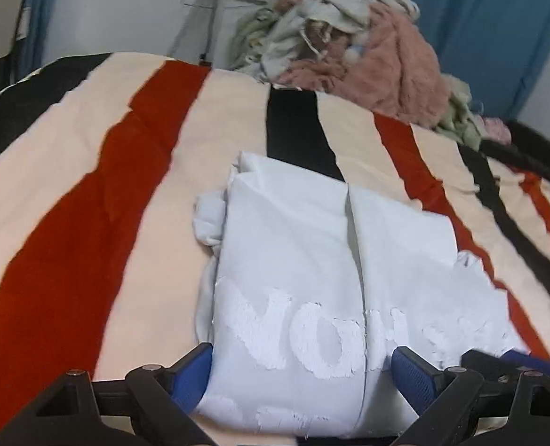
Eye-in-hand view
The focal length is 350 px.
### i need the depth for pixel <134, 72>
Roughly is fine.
Around 50 centimetres.

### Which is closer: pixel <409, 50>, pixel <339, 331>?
Pixel <339, 331> is closer.

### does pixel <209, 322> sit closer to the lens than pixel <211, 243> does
yes

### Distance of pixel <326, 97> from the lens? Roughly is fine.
Roughly 65 centimetres from the viewpoint.

